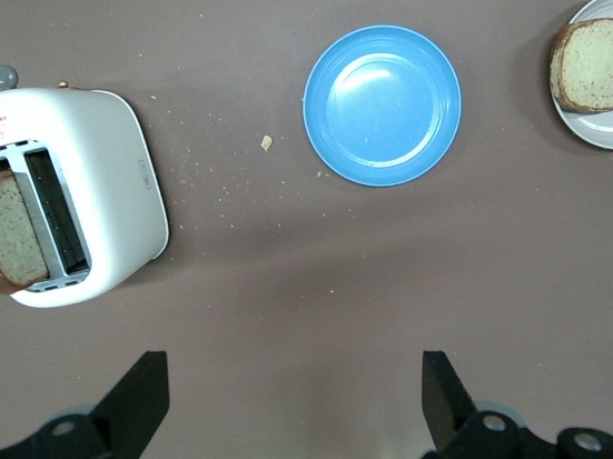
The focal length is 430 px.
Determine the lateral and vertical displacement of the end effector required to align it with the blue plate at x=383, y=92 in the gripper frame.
The gripper should go 0.085 meters right and 0.161 meters up.
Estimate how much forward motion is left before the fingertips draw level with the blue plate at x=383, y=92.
0.404 meters along the approach axis.
